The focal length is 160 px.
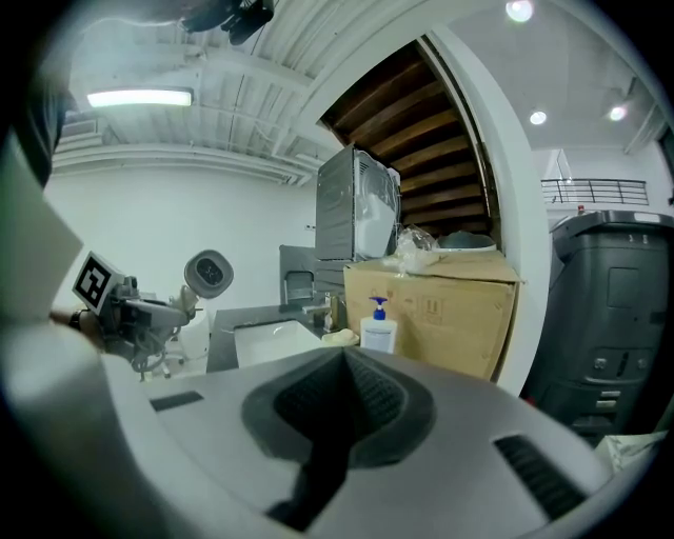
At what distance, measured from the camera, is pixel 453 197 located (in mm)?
1615

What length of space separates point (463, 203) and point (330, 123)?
193.6cm

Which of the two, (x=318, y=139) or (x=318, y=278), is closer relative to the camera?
(x=318, y=278)

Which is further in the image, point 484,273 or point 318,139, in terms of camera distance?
point 318,139

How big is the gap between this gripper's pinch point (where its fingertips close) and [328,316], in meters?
0.560

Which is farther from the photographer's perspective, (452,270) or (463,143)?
(463,143)

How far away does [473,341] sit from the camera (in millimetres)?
276

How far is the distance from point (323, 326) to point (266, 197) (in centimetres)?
258.3

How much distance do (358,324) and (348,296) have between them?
11.7cm

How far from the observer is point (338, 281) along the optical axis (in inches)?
43.47

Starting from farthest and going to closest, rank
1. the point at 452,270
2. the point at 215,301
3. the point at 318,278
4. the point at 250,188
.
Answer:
1. the point at 250,188
2. the point at 215,301
3. the point at 318,278
4. the point at 452,270

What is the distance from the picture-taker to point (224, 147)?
1.756m

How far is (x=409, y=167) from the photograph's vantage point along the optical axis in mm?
1592

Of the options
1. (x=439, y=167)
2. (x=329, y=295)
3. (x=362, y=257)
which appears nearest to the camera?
(x=329, y=295)

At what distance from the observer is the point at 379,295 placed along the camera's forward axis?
1.535 feet

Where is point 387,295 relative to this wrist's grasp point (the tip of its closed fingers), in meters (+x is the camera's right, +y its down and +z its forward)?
(0.133, 0.026, 0.338)

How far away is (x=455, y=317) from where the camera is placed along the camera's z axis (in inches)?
11.89

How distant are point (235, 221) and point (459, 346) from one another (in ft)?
9.219

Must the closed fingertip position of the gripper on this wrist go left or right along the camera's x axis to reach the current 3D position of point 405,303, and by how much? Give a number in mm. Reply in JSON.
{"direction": "right", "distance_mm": 172}

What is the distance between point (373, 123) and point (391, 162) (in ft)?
1.717

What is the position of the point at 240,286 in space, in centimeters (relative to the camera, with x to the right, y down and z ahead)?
(-156.1, 28.8, 216.7)

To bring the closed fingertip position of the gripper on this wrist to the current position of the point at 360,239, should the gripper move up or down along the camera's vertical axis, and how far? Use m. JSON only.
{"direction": "up", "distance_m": 0.234}

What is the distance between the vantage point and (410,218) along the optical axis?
2330 mm

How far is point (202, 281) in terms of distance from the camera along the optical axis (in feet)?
0.590

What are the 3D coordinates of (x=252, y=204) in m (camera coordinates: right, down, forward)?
(-1.482, -1.032, 2.283)

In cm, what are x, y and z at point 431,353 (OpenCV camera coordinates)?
(23.2, 22.5, 35.9)

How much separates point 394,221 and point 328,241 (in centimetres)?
54.1
